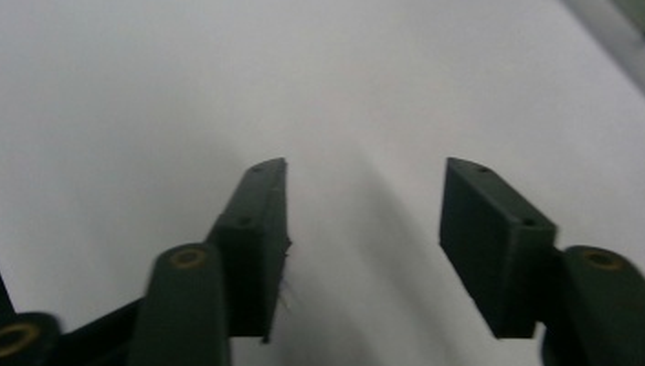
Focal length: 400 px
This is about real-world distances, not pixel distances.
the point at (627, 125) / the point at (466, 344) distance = 96 mm.
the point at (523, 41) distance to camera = 147 mm.
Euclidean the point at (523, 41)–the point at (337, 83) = 72 mm.
